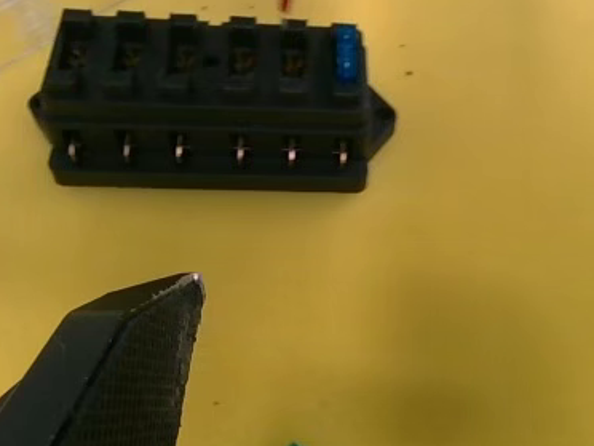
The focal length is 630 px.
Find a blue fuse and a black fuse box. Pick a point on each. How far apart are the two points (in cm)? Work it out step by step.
Blue fuse: at (347, 37), depth ≈ 17.6 cm
Black fuse box: at (181, 101), depth ≈ 16.8 cm
Difference across the image ≈ 4.8 cm
Depth difference = 17.6 - 16.8 = 0.8 cm
Straight-line distance = √(difference across the image² + depth difference²) = √(4.8² + 0.8²) = 4.9 cm
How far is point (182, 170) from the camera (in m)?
0.179
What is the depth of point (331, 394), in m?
0.161
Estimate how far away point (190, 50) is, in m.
0.175
